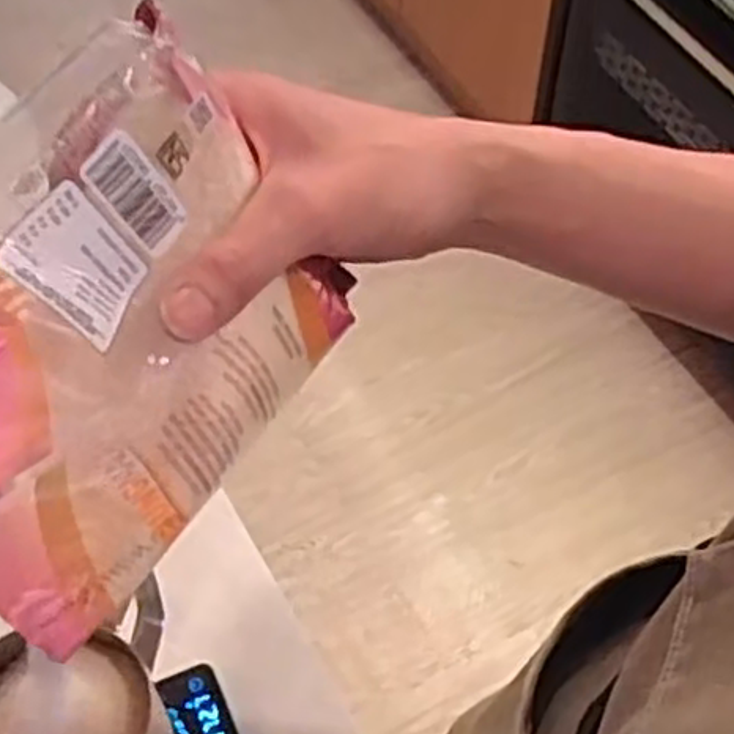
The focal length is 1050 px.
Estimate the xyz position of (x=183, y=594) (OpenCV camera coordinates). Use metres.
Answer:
(-0.100, 0.124, 0.562)

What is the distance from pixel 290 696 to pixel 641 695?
0.231 metres

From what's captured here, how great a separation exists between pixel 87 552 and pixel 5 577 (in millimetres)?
29

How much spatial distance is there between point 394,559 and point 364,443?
236 mm

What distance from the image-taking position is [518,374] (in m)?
1.739

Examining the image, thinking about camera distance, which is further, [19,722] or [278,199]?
[19,722]

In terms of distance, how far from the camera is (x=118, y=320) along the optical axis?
35.0 centimetres

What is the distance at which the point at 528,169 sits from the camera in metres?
0.406

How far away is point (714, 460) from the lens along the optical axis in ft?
5.422

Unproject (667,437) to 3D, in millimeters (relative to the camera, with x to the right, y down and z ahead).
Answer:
(483, 115, 1672)

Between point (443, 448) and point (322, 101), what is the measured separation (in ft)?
4.331

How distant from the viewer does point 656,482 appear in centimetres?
164.0

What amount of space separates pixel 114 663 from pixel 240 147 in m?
0.217

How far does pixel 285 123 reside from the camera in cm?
39.1

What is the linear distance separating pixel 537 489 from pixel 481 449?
11.2 centimetres

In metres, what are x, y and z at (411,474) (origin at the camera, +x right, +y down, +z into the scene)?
(0.072, 0.175, 1.660)

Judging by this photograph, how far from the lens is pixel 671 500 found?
1.626 meters

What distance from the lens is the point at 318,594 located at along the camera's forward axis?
5.007 feet

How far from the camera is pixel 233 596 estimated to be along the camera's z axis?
0.573m
